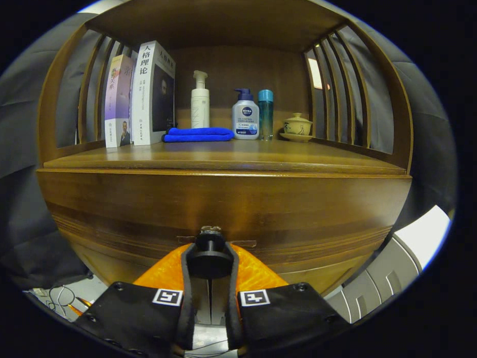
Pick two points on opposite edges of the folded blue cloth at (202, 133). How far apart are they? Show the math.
True size ≈ 13.4 cm
Endpoints: (164, 135), (233, 133)
Size in the image = √((233 - 164)² + (135 - 133)²) = 69 px
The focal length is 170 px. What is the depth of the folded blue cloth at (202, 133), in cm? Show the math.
Depth = focal length × true size / size in the image = 170 × 13.4 / 69 = 33.0 cm
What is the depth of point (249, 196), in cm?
13.6
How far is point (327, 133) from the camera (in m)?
0.333
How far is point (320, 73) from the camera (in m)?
0.290
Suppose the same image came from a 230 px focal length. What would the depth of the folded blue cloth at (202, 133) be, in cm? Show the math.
Depth = focal length × true size / size in the image = 230 × 13.4 / 69 = 44.7 cm
